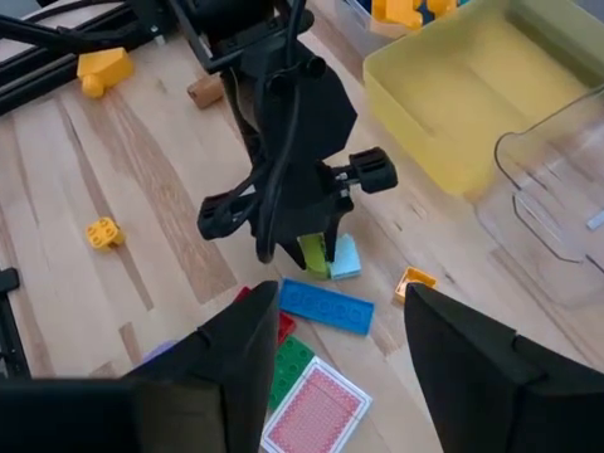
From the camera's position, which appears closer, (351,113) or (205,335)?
(205,335)

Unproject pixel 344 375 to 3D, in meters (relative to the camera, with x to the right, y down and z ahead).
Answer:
(0.041, 0.144, 0.393)

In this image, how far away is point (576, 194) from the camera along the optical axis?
0.45 m

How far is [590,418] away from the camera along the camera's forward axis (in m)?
0.04

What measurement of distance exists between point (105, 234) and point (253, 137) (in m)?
0.24

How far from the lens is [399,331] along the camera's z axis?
1.328 ft

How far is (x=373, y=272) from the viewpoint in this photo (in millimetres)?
433

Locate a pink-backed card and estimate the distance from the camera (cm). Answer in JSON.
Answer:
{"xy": [317, 409], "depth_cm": 36.7}

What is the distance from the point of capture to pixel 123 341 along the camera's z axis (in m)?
0.43

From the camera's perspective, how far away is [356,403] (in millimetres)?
366

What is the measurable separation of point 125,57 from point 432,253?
1.603 feet

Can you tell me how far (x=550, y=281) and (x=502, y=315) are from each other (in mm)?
63

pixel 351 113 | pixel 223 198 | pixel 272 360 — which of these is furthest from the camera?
pixel 223 198

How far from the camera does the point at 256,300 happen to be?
92mm

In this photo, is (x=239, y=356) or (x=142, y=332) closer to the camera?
(x=239, y=356)

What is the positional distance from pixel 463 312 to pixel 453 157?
0.43 metres

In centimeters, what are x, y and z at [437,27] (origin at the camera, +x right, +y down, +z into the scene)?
(16.4, -24.2, 49.2)

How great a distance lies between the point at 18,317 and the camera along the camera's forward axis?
1.478 feet
